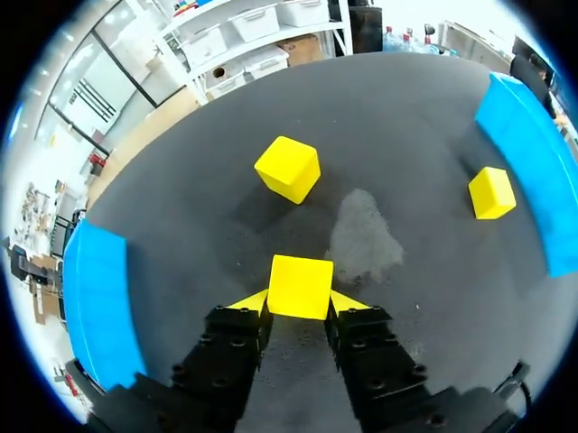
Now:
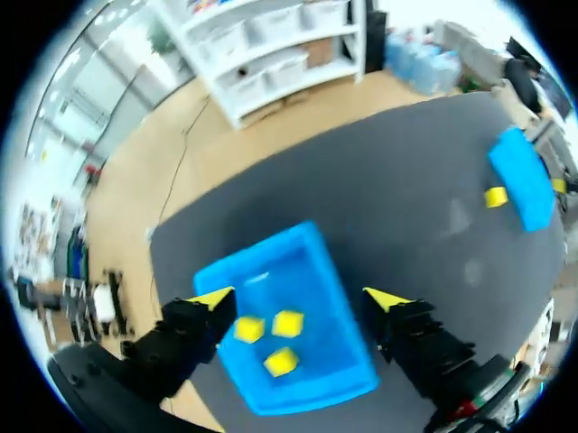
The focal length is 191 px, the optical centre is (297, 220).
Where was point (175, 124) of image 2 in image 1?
[169, 124]
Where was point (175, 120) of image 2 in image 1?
[170, 120]
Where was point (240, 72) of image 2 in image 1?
[219, 72]
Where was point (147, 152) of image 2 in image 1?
[142, 149]
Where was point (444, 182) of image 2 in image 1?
[337, 155]
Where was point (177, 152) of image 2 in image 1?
hidden
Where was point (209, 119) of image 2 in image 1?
hidden
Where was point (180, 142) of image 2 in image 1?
hidden
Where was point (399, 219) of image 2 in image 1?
[201, 229]
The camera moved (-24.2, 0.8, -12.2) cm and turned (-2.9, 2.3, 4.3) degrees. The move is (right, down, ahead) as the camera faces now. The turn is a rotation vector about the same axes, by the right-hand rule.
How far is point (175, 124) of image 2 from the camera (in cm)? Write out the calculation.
Match in image 1: (169, 124)
Lens distortion: too large to triangulate
Depth ≈ 160.1 cm
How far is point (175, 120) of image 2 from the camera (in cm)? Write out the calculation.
Match in image 1: (170, 120)
Lens distortion: too large to triangulate
Depth ≈ 163.1 cm
